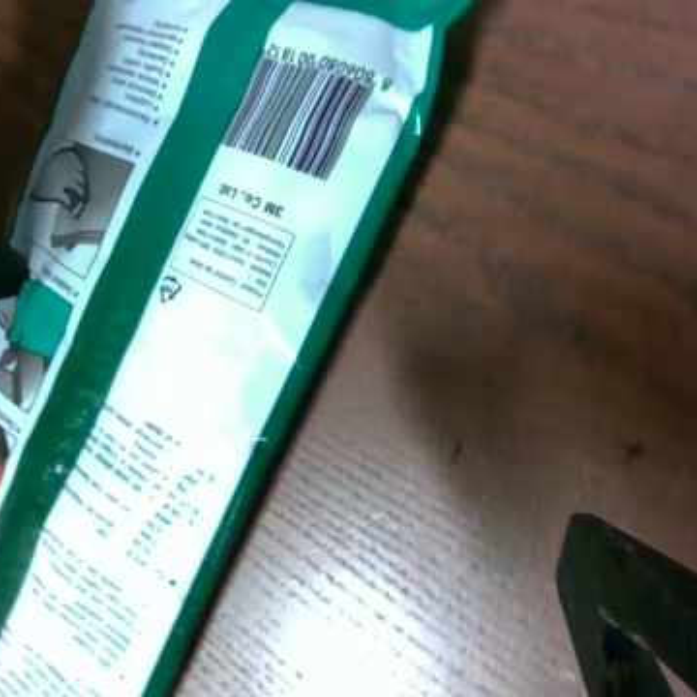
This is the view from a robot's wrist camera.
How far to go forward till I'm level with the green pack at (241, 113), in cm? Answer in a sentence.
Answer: Along the tool axis, the green pack at (241, 113) sits beyond the tool tip by 12.5 centimetres.
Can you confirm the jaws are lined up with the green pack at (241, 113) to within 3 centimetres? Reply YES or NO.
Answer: NO.
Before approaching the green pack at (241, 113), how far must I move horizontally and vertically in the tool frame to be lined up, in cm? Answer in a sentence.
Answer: Aligning the claw with the green pack at (241, 113) in the gripper frame takes 0.6 centimetres to the left and 5.7 centimetres up.
